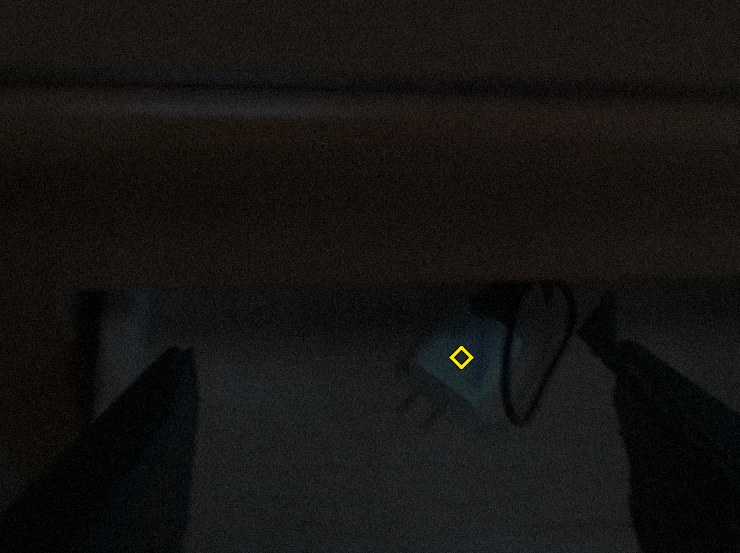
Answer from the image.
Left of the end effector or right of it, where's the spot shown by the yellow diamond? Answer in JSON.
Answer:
{"result": "right"}
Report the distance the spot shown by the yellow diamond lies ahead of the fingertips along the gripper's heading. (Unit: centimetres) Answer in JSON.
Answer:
{"result_cm": 20.1}
